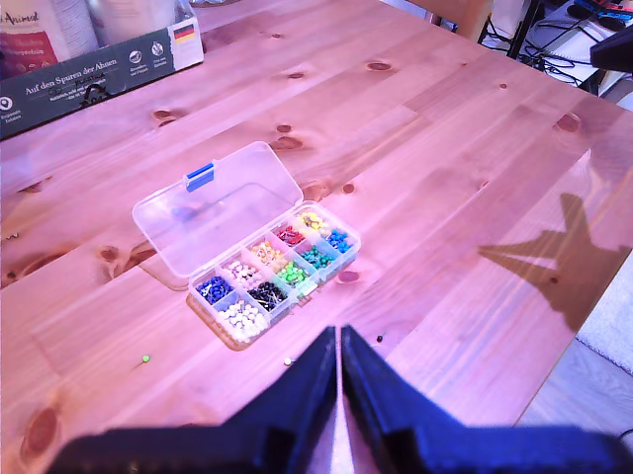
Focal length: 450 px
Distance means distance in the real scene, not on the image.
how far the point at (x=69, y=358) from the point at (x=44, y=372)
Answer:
16 mm
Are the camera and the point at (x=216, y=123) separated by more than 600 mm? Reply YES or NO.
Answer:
NO
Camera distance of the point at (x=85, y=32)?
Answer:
438 mm
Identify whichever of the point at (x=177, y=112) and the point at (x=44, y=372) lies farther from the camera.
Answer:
The point at (x=177, y=112)
